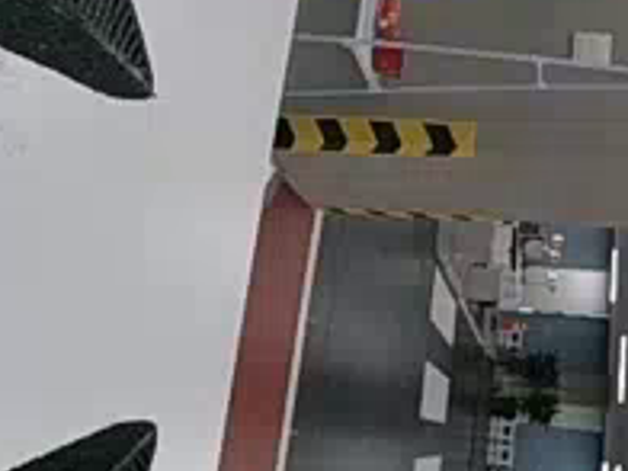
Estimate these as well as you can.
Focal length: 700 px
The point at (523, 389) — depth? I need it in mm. Approximately 13755mm
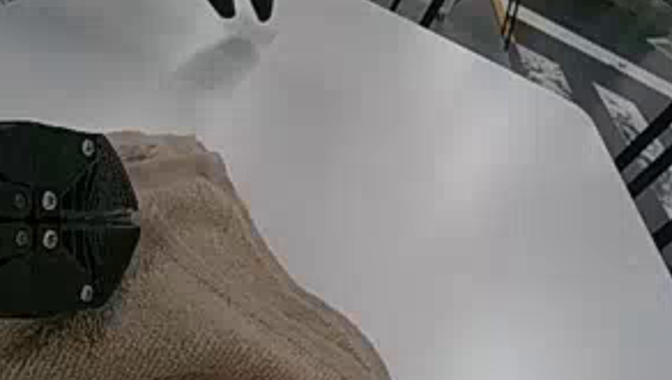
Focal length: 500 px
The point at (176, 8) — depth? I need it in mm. Approximately 448mm
